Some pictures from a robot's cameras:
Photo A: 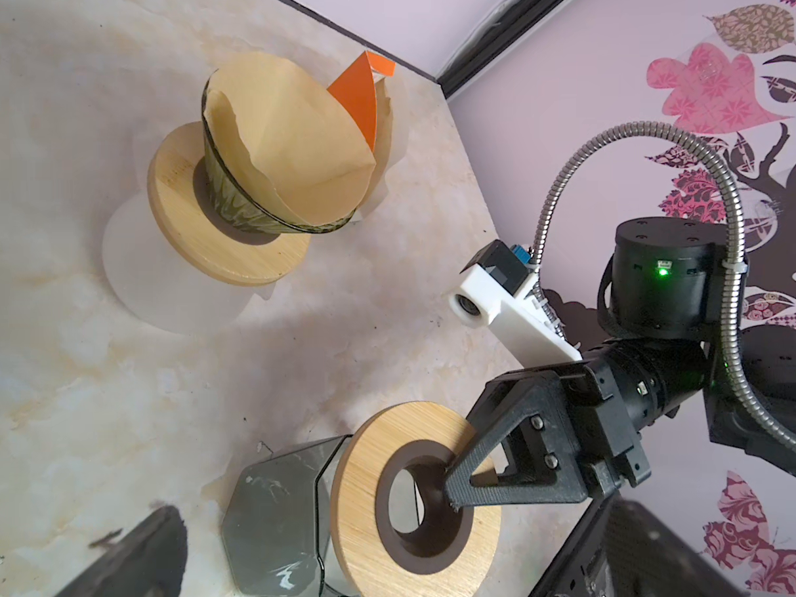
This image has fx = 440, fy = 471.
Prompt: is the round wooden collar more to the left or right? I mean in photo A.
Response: Left.

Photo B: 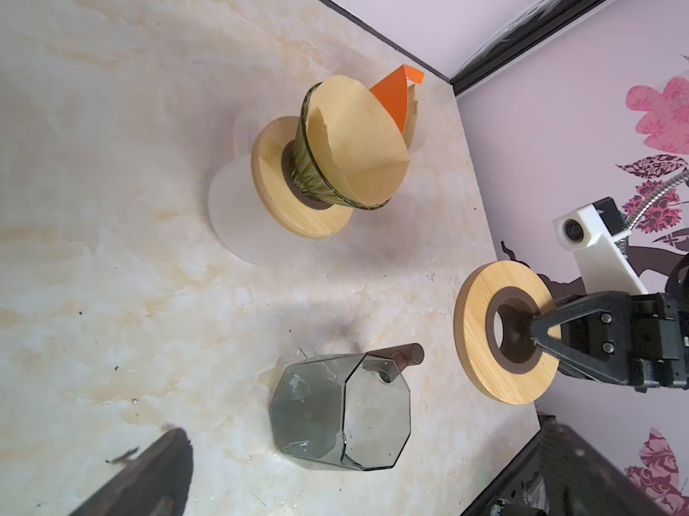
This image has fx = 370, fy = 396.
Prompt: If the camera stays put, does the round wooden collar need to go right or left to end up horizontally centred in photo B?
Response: Left.

